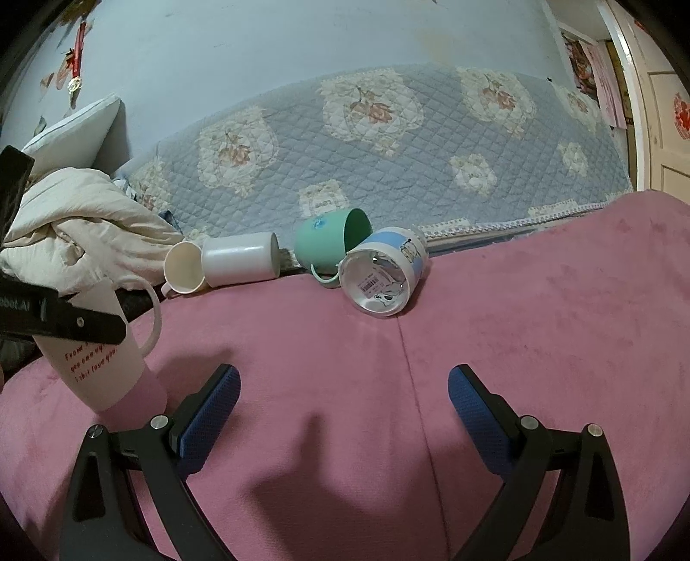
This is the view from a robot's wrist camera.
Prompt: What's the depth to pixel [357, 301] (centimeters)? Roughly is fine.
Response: roughly 30 cm

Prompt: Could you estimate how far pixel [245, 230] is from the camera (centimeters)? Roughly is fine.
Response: roughly 49 cm

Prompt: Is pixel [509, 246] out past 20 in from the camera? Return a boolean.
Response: false

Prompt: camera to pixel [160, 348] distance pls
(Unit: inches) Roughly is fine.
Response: roughly 10 in

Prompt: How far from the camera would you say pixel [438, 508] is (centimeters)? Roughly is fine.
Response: roughly 11 cm

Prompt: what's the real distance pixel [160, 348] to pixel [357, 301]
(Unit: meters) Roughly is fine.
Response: roughly 0.24 m

